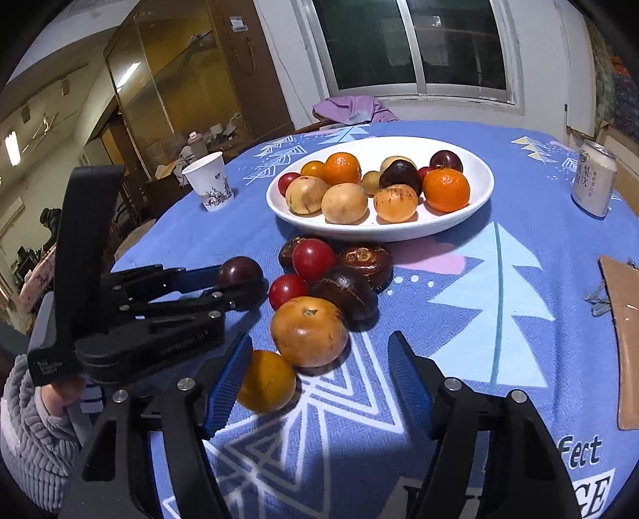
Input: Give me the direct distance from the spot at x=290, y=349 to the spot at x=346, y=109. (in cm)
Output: approx 115.8 cm
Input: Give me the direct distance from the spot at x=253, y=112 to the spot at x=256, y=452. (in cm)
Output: approx 135.9 cm
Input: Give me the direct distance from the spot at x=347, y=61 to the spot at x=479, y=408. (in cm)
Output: approx 165.1 cm
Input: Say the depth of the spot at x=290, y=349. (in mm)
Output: Somewhere near 128 mm.
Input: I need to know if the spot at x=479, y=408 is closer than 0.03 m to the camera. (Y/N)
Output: N
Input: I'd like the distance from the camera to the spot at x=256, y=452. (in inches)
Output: It's about 4.4 in away.
